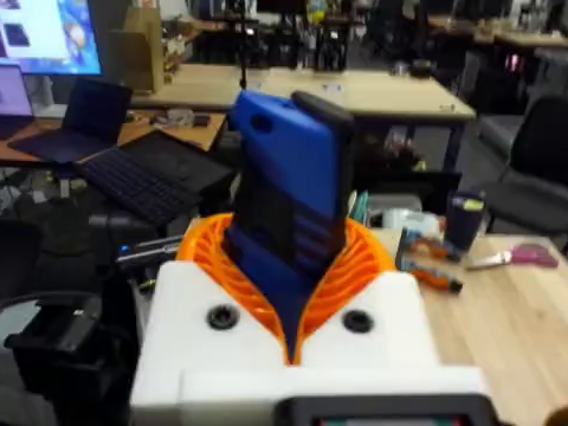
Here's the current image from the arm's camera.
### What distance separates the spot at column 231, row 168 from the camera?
About 1.215 m.

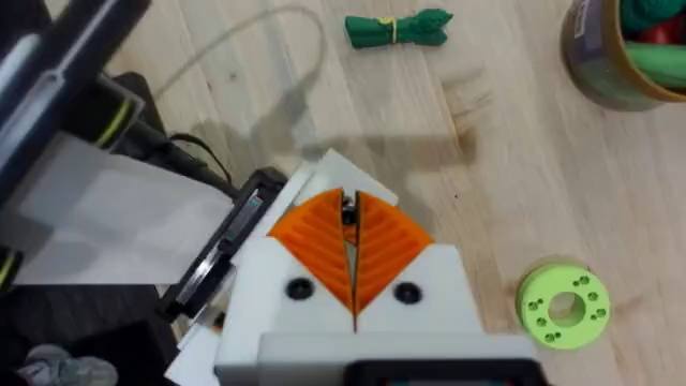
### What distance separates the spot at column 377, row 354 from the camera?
About 0.102 m.

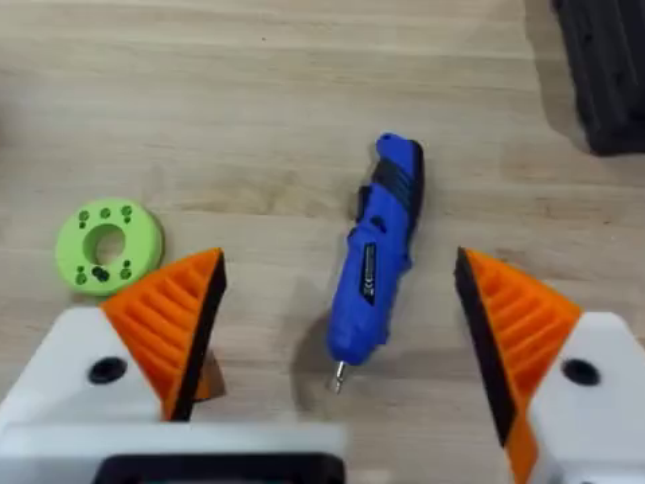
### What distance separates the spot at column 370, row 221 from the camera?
About 0.414 m.

